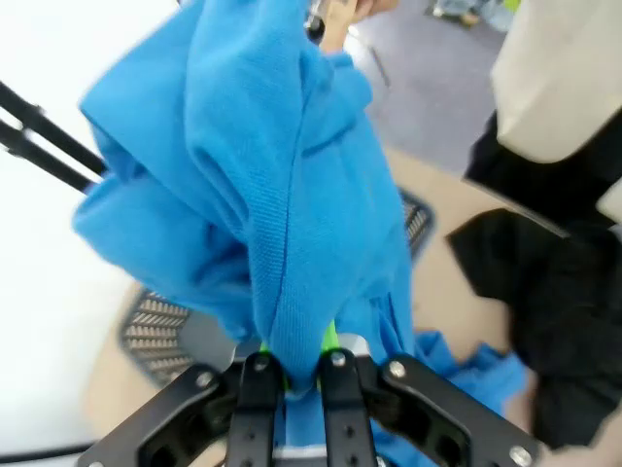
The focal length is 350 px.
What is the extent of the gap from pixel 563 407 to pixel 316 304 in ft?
1.355

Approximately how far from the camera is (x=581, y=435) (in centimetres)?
30.2

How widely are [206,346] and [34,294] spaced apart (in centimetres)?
40.8

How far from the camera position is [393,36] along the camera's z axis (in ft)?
5.341

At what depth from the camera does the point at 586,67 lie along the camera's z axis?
1.048 ft

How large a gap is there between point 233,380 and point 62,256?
0.703 metres

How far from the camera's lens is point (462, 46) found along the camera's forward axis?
61.06 inches

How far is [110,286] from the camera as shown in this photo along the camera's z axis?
2.463ft

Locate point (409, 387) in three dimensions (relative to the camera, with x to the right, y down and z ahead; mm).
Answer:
(27, 40, 88)

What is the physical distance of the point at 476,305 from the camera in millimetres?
412

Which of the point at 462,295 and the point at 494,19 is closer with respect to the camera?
the point at 462,295

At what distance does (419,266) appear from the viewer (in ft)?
1.433

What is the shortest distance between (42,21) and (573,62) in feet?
3.083

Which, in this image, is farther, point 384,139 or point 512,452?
point 384,139

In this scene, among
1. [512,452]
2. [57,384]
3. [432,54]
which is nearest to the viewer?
[512,452]

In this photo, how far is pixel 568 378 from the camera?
0.327 metres

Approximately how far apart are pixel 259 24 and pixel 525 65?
511mm

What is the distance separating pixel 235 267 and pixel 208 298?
0.016 meters

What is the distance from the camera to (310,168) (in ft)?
0.342

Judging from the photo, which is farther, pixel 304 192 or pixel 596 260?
pixel 596 260

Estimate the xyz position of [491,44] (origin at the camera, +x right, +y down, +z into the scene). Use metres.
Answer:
(0.968, -1.054, 1.537)

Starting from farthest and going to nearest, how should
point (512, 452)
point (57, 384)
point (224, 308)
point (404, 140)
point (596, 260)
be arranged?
point (404, 140) > point (57, 384) > point (596, 260) > point (224, 308) > point (512, 452)

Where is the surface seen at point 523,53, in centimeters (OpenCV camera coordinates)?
(31.3, -27.6, 40.6)
